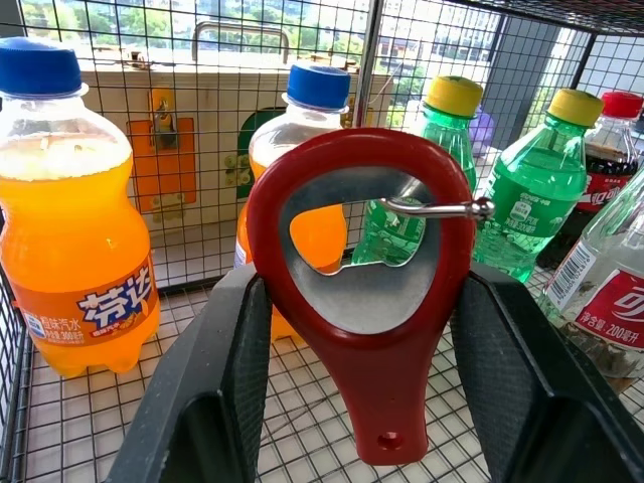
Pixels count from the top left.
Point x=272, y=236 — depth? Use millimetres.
84
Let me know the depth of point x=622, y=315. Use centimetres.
17.5
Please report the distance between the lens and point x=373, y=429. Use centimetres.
10.2
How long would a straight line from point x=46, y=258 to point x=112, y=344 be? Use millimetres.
57
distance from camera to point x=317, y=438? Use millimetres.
208
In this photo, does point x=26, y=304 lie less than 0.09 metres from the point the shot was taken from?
no
